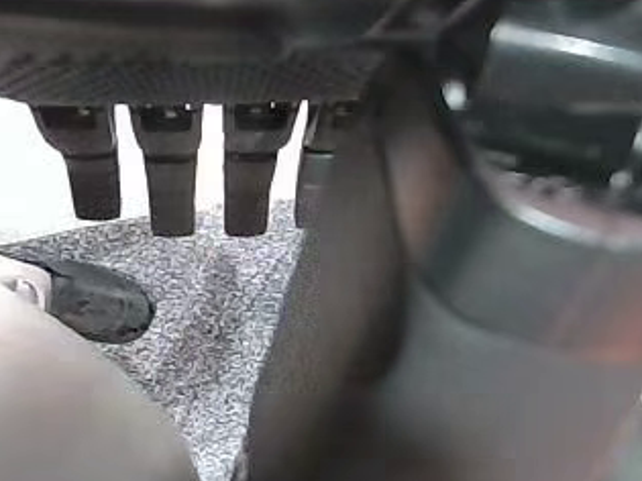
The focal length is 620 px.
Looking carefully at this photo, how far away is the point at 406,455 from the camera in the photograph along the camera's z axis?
68 mm

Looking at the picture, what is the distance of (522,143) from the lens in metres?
0.062

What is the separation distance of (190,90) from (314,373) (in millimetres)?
40

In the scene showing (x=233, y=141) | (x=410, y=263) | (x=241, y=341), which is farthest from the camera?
(x=241, y=341)

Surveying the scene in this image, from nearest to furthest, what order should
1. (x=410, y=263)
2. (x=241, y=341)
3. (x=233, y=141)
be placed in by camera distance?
(x=410, y=263) → (x=233, y=141) → (x=241, y=341)

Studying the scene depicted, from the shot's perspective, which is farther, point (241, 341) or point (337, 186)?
point (241, 341)

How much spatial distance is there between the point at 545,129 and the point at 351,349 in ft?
0.093

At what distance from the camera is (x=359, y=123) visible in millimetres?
69

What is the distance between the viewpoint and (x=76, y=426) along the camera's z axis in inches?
4.02

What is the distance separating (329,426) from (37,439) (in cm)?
5.2

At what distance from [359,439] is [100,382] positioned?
76 mm

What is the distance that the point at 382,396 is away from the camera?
0.066m

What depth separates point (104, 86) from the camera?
0.263 feet

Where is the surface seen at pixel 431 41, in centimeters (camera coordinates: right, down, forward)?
(1.0, -1.9, 6.4)

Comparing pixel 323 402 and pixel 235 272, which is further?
pixel 235 272

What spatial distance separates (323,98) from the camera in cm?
8.4

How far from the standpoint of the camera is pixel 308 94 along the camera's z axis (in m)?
0.083

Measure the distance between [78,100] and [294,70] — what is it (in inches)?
1.38

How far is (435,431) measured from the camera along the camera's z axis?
0.216ft

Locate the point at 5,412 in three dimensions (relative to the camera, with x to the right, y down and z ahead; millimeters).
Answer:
(-54, 30, 99)

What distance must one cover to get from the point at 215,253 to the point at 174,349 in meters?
0.101

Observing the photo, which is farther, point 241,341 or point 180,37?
point 241,341

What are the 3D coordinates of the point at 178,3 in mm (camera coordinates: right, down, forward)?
(-13, -22, 58)
